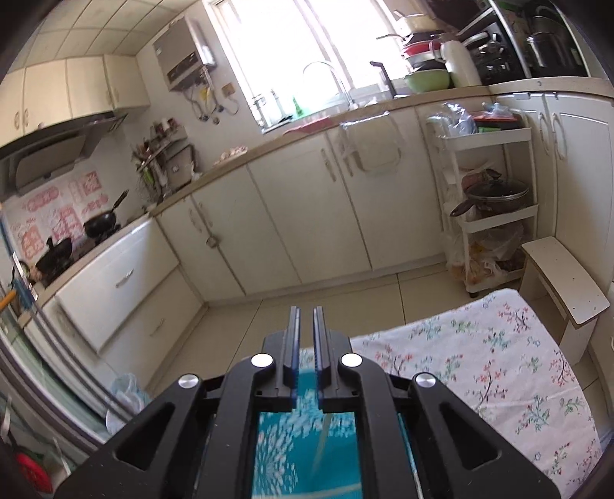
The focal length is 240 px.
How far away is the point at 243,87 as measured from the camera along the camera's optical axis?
3.991 ft

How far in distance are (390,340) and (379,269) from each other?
80.6 centimetres

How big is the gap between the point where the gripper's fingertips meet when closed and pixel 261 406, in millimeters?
66

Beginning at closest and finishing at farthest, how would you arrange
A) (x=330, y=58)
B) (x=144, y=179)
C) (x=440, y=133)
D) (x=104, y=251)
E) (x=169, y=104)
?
1. (x=440, y=133)
2. (x=104, y=251)
3. (x=330, y=58)
4. (x=169, y=104)
5. (x=144, y=179)

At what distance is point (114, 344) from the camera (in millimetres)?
791

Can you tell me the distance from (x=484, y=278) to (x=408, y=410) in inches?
36.15

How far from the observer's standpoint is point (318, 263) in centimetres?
114.4

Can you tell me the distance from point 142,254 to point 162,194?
670mm

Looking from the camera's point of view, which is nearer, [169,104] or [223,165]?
[223,165]

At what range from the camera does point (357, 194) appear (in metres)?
0.93

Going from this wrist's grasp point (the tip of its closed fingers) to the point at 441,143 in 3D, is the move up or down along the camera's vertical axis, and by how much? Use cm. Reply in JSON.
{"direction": "up", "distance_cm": 39.7}

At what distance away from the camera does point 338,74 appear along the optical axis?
1052 mm

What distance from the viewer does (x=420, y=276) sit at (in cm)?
101.6

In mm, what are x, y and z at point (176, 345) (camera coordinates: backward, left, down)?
(-1183, 781, 528)

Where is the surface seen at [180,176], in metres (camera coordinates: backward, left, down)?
(-1.439, 0.900, -0.572)

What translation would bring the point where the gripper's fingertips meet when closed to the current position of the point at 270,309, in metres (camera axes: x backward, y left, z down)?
(-1.134, 0.203, 0.250)

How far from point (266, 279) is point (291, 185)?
544 mm

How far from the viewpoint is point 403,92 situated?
989 millimetres

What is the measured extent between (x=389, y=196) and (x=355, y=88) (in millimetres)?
811

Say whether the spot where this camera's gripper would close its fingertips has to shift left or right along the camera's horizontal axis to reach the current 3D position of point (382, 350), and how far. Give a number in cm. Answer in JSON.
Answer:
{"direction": "right", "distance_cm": 10.8}

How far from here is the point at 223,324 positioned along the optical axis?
1301 mm

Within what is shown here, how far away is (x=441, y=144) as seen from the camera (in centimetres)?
60.1

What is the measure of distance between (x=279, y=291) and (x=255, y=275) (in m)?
0.16

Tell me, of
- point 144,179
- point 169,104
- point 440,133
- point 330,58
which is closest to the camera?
point 440,133

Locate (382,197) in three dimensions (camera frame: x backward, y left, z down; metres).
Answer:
(-0.906, -0.307, -0.241)

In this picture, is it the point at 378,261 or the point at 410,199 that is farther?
the point at 378,261

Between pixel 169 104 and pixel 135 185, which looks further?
pixel 135 185
